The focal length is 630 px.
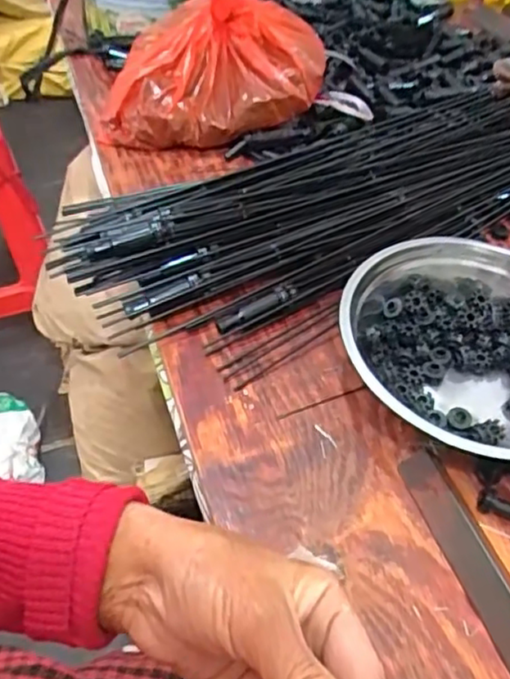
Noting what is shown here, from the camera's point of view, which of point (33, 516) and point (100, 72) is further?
point (100, 72)

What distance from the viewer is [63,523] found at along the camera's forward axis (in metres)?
0.290

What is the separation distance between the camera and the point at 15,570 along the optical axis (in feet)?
0.959

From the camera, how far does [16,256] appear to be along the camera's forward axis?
140.5cm

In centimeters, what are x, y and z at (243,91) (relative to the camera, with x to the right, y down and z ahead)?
(-1.2, -28.4, 72.0)

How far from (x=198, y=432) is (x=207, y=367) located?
0.063 meters

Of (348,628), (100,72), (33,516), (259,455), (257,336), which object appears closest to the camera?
(348,628)

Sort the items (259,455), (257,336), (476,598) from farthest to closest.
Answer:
(257,336) > (259,455) > (476,598)

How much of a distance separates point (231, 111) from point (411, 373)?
0.395 metres

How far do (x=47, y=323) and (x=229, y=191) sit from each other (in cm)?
65.2

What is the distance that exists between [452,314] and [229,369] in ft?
0.673

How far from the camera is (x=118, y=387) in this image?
1.056 meters

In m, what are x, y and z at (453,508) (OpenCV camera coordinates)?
(0.137, 0.117, 0.421)

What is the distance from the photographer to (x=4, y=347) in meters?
1.493

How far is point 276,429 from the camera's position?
1.573 feet

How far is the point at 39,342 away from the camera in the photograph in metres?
1.484

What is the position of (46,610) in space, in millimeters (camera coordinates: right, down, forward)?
(-92, 120, 286)

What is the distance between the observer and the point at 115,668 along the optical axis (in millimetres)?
563

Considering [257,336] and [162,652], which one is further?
[257,336]

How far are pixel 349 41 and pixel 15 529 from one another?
86.4 cm

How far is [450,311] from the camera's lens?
55.1cm

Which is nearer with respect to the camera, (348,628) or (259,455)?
(348,628)

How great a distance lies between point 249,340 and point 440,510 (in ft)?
0.695
